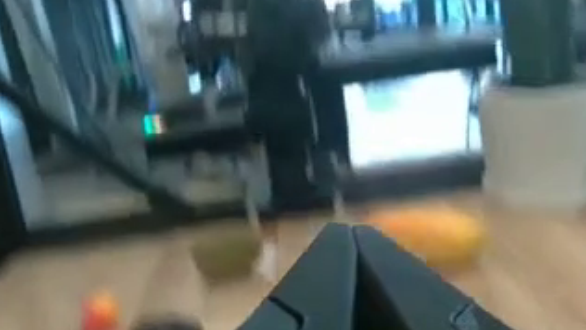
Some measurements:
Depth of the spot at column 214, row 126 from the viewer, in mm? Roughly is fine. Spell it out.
one thousand one hundred thirty-four millimetres
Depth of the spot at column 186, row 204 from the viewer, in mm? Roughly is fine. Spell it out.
seven hundred seventy-five millimetres
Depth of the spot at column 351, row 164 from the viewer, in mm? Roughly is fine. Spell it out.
eight hundred fifty-one millimetres
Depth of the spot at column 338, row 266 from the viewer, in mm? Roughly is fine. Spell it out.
eighty-six millimetres
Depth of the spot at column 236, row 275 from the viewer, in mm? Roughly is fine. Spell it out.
six hundred nine millimetres
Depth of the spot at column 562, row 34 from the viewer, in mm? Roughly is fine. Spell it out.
six hundred twenty-five millimetres
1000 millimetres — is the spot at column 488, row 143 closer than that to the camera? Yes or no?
yes
